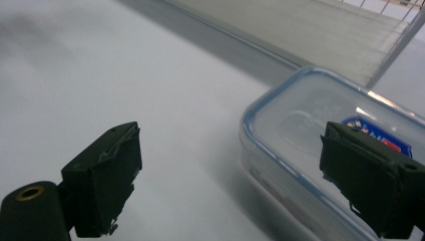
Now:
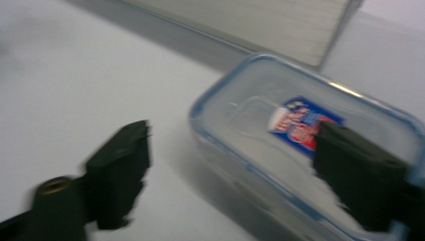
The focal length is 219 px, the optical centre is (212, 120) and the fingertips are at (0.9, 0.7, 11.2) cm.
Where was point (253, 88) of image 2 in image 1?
[306, 102]
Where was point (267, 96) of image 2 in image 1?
[322, 112]
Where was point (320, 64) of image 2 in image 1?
[369, 85]
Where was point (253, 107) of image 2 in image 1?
[307, 122]
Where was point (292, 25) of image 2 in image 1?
[338, 43]
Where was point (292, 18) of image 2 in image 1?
[338, 36]
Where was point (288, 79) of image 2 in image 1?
[344, 97]
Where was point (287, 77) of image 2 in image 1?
[343, 95]
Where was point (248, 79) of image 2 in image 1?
[301, 92]
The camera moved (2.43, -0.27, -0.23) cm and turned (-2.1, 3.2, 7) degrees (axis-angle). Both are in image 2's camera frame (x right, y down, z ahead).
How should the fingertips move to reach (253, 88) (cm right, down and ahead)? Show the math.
In image 1: (306, 102)
Lens distortion: small
Corrected for the turn = (306, 102) rotated by (2.1, -3.2, -7) degrees = (289, 84)
Parallax in x = 289 - 253 = 36 px
Pixels from centre = 289 - 212 = 77 px
Depth = (focal length * move right - pixels from centre * move ahead) / parallax = (219 * 2.43 - 77 * (-0.23)) / 36 = (532.17 - (-17.71)) / 36 = 549.88 / 36 = 15.3 cm
Right of the camera = (x - centre x) * depth / focal length = (253 - 212) * 15.3 / 219 = 2.9 cm
Down from the camera = (y - centre y) * depth / focal length = (88 - 120) * 15.3 / 219 = -2.2 cm
Offset = (right, down, depth) - fingertips = (2.9, -2.2, 15.3) - (0.9, 0.7, 11.2) = (2.0, -2.9, 4.1) cm
Would the fingertips close on that exact spot? no
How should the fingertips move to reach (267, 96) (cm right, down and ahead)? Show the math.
In image 1: (322, 112)
Lens distortion: small
Corrected for the turn = (322, 112) rotated by (2.1, -3.2, -7) degrees = (305, 92)
Parallax in x = 305 - 267 = 38 px
Pixels from centre = 305 - 212 = 93 px
Depth = (focal length * move right - pixels from centre * move ahead) / parallax = (219 * 2.43 - 93 * (-0.23)) / 38 = (532.17 - (-21.39)) / 38 = 553.56 / 38 = 14.6 cm
Right of the camera = (x - centre x) * depth / focal length = (267 - 212) * 14.6 / 219 = 3.7 cm
Down from the camera = (y - centre y) * depth / focal length = (96 - 120) * 14.6 / 219 = -1.6 cm
Offset = (right, down, depth) - fingertips = (3.7, -1.6, 14.6) - (0.9, 0.7, 11.2) = (2.8, -2.3, 3.4) cm
Would the fingertips close on that exact spot? no
